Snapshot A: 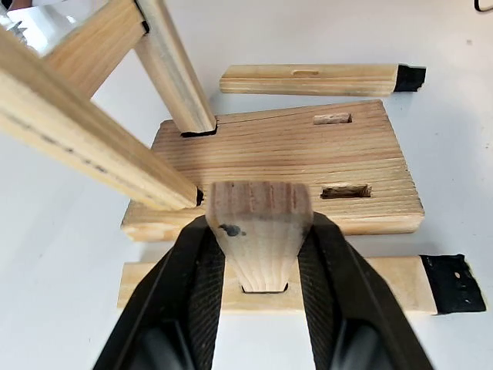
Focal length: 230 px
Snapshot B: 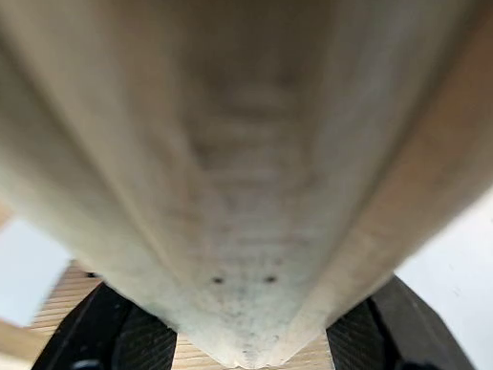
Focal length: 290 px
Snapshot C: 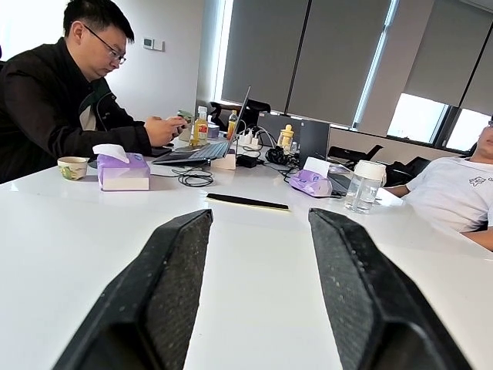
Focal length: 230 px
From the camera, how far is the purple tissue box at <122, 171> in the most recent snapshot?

Estimated at 52cm.

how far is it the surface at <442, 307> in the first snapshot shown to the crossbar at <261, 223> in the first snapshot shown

They're about 14cm apart.

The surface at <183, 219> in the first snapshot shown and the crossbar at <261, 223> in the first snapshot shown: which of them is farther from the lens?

The surface at <183, 219> in the first snapshot shown sits farther back.

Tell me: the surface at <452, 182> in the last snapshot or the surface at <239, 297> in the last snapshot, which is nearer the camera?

The surface at <239, 297> in the last snapshot is in front.

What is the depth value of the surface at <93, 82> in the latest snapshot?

Depth: 87cm.

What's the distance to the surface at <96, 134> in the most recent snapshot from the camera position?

The camera is 68cm from the surface at <96, 134> in the most recent snapshot.

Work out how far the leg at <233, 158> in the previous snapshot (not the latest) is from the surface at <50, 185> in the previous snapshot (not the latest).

Best guess: 3cm.

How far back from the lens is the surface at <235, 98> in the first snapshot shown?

28cm or so.

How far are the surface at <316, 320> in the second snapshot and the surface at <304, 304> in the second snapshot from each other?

About 1cm apart.

